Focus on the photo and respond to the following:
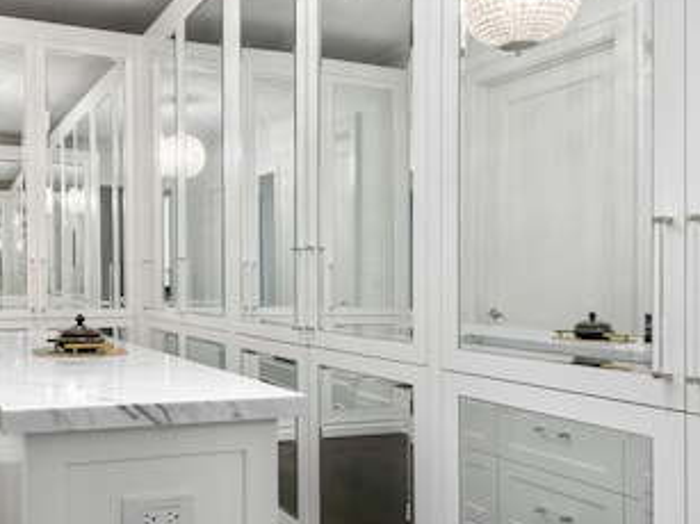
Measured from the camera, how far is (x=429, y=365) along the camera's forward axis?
225 centimetres

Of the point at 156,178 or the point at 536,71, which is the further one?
the point at 156,178

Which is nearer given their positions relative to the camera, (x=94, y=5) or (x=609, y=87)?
(x=609, y=87)

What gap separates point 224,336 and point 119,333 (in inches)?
58.6

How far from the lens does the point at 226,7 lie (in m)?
3.52

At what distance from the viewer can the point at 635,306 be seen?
5.63ft

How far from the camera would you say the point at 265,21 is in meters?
3.20

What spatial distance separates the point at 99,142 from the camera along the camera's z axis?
15.1 ft

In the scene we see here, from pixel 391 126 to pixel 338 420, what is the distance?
43.1 inches

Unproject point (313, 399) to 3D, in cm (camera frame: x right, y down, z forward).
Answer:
(-16, 54, 283)

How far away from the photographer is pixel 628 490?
1.74 metres

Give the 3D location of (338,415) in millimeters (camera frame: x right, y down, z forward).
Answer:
(-57, 584, 2742)

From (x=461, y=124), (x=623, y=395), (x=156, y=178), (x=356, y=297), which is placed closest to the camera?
(x=623, y=395)

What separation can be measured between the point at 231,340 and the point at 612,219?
2067mm

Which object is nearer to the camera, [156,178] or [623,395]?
[623,395]

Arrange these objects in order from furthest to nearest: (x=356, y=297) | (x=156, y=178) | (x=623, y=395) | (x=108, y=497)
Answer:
(x=156, y=178), (x=356, y=297), (x=623, y=395), (x=108, y=497)

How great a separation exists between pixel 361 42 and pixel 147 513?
1.84m

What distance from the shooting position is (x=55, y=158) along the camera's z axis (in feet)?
14.4

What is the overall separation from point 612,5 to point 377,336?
1.20 meters

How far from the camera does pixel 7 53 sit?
425cm

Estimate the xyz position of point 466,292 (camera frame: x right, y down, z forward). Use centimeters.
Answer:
(31, 9, 216)

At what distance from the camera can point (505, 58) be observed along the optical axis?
2059mm

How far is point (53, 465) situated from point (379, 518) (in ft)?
4.89
